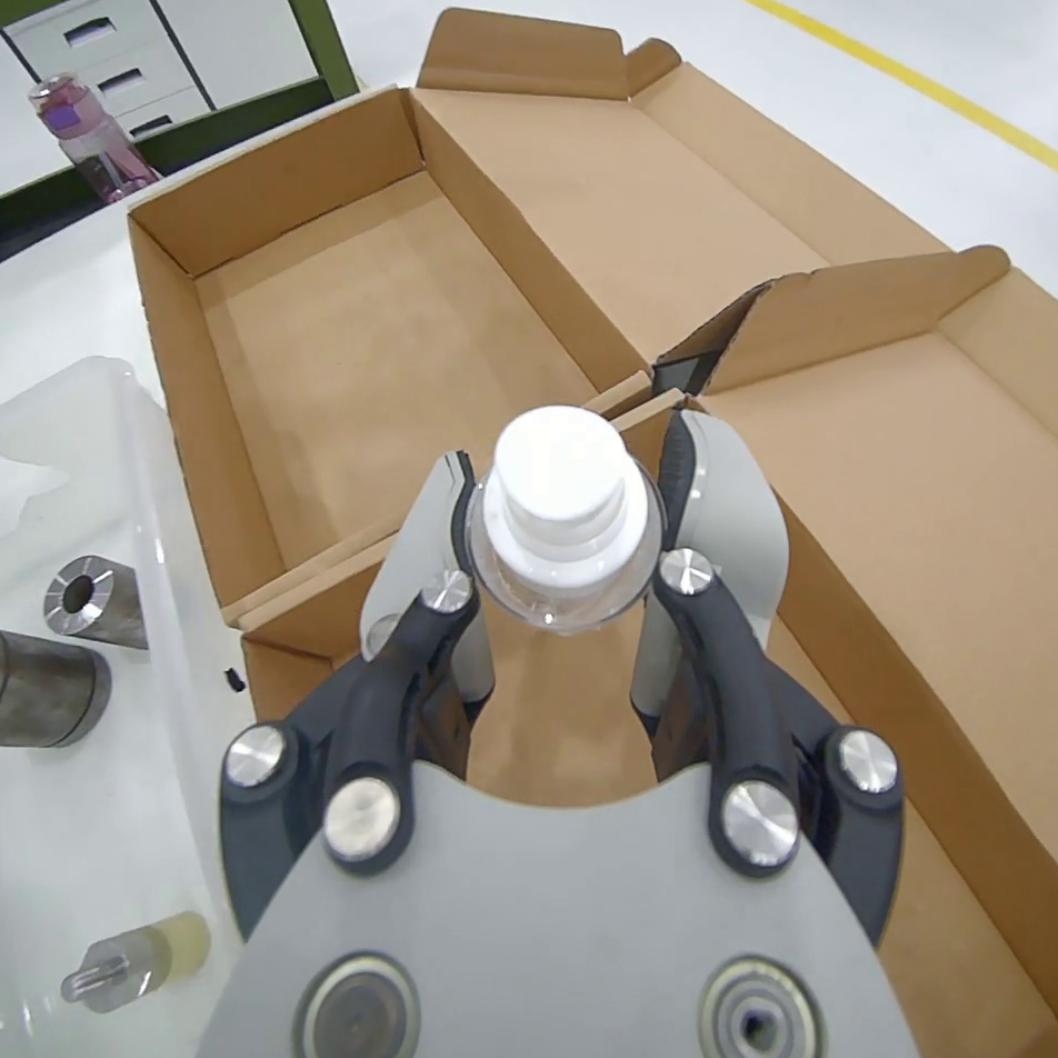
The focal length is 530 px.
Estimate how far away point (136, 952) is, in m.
0.18
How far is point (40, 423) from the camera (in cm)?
24.5
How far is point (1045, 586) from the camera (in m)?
0.21
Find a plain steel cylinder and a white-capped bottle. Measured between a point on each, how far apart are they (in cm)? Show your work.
Plain steel cylinder: at (92, 597), depth ≈ 23.9 cm
White-capped bottle: at (566, 515), depth ≈ 8.4 cm
Offset in the image plane ≈ 23.2 cm
Depth offset = 23.9 - 8.4 = 15.5 cm
Distance = √(offset in the image plane² + depth offset²) = √(23.2² + 15.5²) = 27.9 cm
